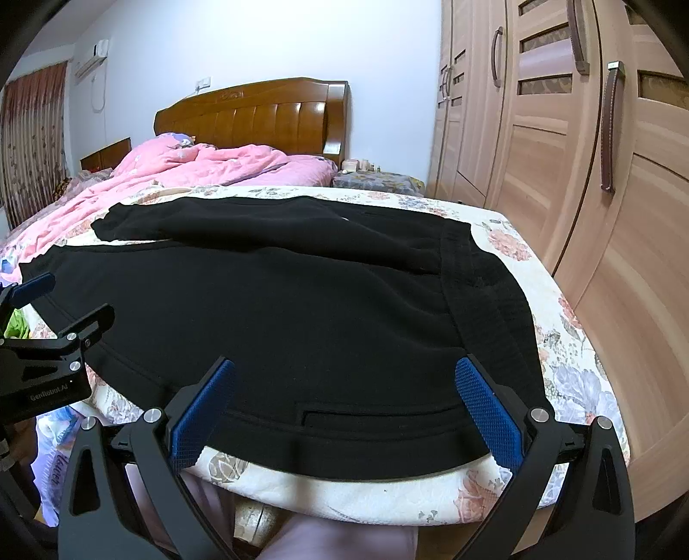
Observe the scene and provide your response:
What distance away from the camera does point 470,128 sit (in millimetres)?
782

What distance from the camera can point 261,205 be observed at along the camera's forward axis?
467mm

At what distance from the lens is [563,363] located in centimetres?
20.3

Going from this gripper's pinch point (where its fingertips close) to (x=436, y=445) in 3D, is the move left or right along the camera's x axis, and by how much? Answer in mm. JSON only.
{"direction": "right", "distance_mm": 61}

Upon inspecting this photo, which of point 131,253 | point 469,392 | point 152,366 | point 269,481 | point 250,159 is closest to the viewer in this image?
point 469,392

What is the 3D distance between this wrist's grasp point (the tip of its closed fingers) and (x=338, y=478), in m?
0.082

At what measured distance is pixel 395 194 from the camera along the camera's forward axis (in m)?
0.572

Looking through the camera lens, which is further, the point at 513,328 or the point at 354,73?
the point at 354,73

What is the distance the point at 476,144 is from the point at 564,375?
2.726 feet

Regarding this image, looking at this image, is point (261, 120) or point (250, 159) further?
point (261, 120)

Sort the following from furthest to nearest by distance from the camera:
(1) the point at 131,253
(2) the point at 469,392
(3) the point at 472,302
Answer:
(1) the point at 131,253 → (3) the point at 472,302 → (2) the point at 469,392

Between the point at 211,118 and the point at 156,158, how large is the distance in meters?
0.676

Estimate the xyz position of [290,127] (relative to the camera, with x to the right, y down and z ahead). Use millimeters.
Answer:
(-376, -1106, 1556)

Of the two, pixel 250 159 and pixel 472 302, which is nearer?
pixel 472 302

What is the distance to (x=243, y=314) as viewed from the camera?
260mm

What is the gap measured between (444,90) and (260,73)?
1.343m

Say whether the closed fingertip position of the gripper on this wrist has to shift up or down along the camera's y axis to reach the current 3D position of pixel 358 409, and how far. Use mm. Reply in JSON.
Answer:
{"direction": "down", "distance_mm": 50}

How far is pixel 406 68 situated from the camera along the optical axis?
1303 mm

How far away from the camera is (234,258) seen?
332 mm

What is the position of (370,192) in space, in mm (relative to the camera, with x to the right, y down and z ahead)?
(59, -220, 578)

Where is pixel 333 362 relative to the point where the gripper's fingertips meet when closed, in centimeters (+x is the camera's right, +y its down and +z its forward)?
(-1.0, 2.4, 8.1)

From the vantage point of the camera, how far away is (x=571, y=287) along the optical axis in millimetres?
283

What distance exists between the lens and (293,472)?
5.39 inches

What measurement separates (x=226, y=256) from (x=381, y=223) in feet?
0.803

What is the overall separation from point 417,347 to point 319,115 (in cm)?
177.6

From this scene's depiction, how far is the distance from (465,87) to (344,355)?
46.28 inches

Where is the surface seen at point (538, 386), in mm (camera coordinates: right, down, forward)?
(163, 82, 168)
